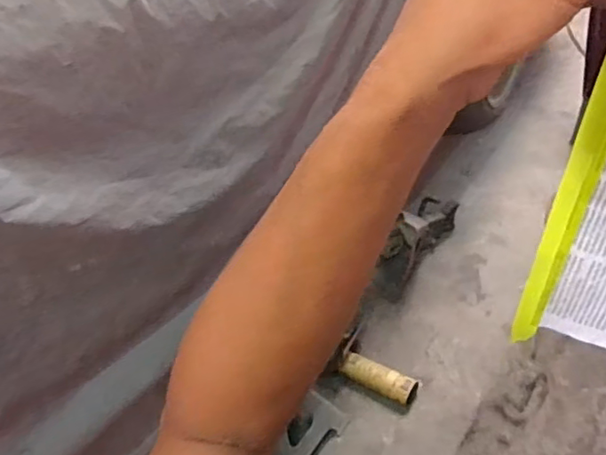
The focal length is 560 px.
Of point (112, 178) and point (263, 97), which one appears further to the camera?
point (263, 97)

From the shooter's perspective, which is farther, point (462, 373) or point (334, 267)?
point (462, 373)

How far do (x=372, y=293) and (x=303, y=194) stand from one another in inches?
44.25

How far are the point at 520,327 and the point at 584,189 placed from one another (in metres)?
0.12

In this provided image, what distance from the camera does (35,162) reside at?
1.788ft

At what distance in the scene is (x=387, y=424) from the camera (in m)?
1.04

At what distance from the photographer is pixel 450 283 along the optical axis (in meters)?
1.30

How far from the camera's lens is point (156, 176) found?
26.32 inches

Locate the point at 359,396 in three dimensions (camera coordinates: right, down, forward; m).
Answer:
(0.110, 0.328, 1.089)

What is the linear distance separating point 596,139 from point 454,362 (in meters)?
0.92

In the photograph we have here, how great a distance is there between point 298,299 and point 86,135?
1.375ft

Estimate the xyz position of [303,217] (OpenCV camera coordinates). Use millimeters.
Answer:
(0, -5, 249)

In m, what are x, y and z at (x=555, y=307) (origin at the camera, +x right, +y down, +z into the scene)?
(0.172, 0.054, 0.379)

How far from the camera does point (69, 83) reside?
0.56 meters

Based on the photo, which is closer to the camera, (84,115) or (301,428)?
(84,115)

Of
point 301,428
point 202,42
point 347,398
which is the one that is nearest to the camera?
point 202,42

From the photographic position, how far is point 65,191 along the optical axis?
58.0 centimetres

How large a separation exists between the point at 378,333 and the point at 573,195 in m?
0.93

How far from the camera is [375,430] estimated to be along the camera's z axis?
1.03 metres

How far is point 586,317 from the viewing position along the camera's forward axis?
1.225ft

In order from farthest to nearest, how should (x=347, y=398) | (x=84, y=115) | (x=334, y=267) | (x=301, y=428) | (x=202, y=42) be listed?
(x=347, y=398)
(x=301, y=428)
(x=202, y=42)
(x=84, y=115)
(x=334, y=267)

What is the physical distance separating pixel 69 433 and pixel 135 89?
0.41 meters

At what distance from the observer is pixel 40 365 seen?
24.44 inches
